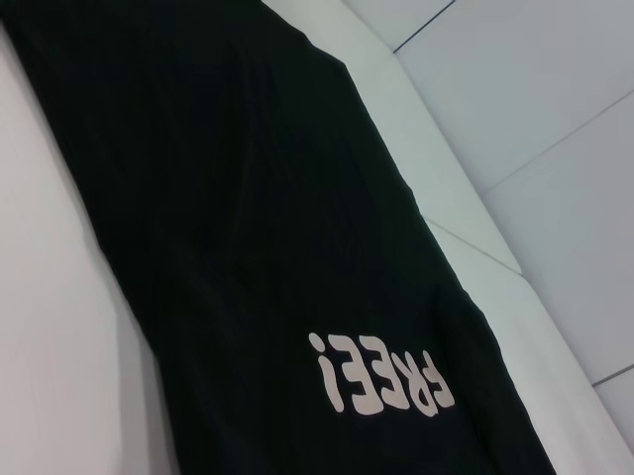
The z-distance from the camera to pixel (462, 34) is 1205 millimetres.
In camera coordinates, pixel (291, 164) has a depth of 497 millimetres.
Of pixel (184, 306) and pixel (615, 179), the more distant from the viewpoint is pixel (615, 179).
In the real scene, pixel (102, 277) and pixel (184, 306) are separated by 39 millimetres, point to point.
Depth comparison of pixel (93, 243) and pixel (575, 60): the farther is pixel (575, 60).
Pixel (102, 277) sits 267 millimetres from the camera.
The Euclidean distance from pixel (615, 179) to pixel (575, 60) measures 232 millimetres.
